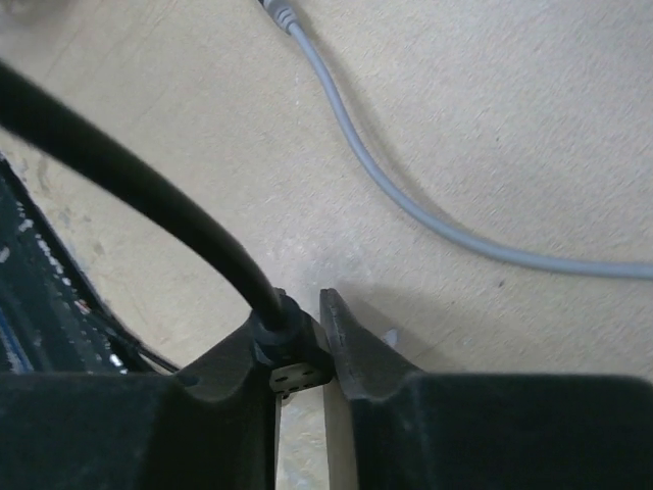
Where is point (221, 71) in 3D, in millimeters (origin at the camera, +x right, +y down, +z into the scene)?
(-46, -76, 194)

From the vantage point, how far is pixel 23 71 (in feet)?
0.889

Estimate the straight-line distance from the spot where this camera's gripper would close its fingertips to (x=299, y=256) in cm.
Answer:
2.6

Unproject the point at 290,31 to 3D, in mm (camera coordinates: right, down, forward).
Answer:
(-14, -82, 171)

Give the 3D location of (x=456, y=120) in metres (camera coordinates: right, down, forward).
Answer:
(0.042, -0.040, 0.147)

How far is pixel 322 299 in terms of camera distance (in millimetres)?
142

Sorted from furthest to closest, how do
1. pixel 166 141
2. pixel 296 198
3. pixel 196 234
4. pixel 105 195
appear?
pixel 105 195 > pixel 166 141 > pixel 296 198 > pixel 196 234

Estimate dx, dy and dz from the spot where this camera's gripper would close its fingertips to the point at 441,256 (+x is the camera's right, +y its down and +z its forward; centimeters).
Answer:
(4.6, -1.4, -0.2)

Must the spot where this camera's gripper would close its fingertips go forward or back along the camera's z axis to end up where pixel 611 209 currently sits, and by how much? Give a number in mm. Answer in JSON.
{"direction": "back", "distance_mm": 23}

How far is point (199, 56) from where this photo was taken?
0.201 meters

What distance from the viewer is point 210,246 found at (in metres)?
0.069

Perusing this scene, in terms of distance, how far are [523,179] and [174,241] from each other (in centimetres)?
14.8

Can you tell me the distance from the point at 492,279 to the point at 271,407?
0.255 feet

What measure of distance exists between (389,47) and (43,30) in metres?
0.229

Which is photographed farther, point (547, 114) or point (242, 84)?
point (242, 84)

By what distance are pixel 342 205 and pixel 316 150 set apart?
0.96 inches

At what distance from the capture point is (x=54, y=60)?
255mm

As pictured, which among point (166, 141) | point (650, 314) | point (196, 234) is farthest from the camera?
point (166, 141)

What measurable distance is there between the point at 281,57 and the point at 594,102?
0.113 meters

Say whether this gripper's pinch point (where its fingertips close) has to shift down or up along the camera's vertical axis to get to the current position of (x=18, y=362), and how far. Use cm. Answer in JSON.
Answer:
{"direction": "down", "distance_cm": 5.1}

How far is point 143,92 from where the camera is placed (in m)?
0.218

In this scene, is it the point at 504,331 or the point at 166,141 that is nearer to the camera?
the point at 504,331

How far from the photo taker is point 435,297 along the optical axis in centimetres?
14.7

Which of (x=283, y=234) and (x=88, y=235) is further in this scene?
(x=88, y=235)

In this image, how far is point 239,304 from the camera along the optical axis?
0.185 meters

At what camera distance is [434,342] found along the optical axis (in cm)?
14.7

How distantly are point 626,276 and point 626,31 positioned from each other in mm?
68
